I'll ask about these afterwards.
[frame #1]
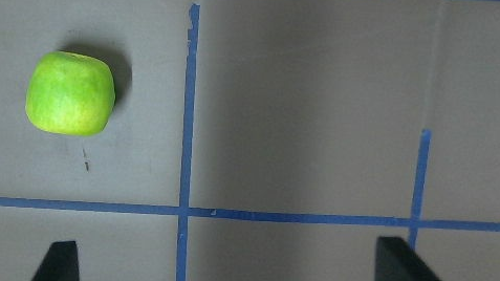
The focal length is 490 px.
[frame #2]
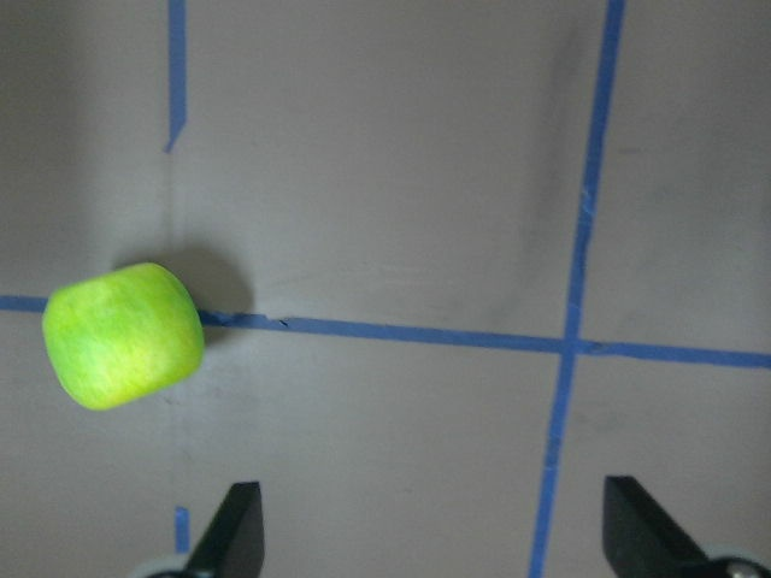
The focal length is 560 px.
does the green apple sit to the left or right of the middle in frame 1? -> left
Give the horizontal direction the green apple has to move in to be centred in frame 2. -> right
